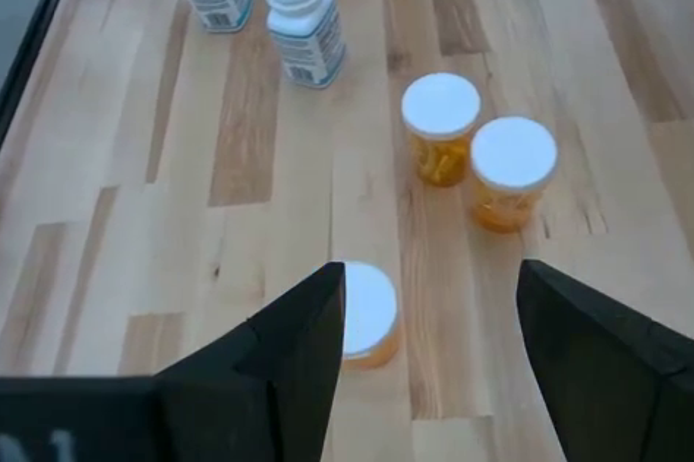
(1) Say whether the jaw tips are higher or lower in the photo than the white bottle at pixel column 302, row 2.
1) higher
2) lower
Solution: 2) lower
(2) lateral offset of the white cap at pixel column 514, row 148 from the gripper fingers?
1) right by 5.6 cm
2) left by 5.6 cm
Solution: 1) right by 5.6 cm
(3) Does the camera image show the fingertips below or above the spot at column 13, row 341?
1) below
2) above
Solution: 2) above
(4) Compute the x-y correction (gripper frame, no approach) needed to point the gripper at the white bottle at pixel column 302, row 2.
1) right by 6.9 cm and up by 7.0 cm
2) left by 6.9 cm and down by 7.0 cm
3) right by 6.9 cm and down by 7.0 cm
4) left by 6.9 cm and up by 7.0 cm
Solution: 4) left by 6.9 cm and up by 7.0 cm
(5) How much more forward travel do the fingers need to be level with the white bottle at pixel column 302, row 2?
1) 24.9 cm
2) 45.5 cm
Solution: 1) 24.9 cm
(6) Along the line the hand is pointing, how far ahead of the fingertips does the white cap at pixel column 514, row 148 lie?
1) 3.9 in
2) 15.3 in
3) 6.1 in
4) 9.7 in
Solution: 3) 6.1 in
